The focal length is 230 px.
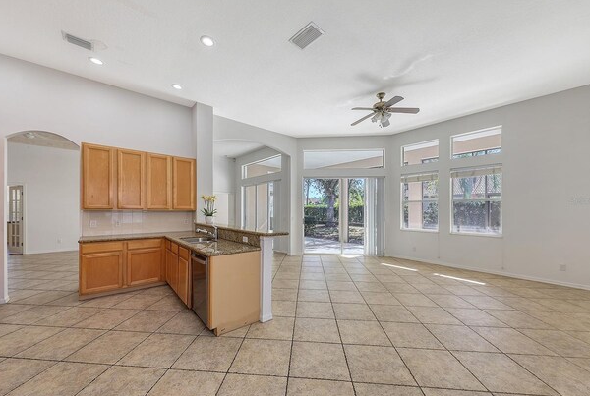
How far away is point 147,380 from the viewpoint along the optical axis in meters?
1.71

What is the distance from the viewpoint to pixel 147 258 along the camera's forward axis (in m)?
3.53

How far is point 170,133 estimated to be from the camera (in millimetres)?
4374

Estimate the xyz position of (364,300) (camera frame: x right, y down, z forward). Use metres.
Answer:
(1.01, 1.49, 3.36)

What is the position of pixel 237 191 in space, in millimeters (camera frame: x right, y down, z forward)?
(-2184, -257, 8620)

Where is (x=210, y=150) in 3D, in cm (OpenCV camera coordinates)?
(-168, -94, 454)

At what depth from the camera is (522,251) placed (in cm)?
448

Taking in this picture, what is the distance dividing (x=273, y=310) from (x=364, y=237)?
4.30 meters

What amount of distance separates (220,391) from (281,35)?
346cm

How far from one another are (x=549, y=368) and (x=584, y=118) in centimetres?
436

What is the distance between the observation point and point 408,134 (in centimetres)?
608

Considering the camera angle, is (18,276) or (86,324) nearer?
(86,324)

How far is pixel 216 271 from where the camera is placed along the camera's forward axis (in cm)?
235

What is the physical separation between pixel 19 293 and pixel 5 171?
70.9 inches

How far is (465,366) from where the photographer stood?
1974 mm

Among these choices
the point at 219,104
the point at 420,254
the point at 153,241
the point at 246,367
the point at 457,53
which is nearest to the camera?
the point at 246,367

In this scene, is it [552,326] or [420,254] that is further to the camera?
[420,254]

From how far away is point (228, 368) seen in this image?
1.86 metres

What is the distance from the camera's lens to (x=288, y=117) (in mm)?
5139

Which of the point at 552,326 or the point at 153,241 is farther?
the point at 153,241

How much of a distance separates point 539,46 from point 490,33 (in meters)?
0.84

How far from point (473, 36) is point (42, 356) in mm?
5442

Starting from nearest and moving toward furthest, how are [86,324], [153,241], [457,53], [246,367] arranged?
[246,367] < [86,324] < [457,53] < [153,241]
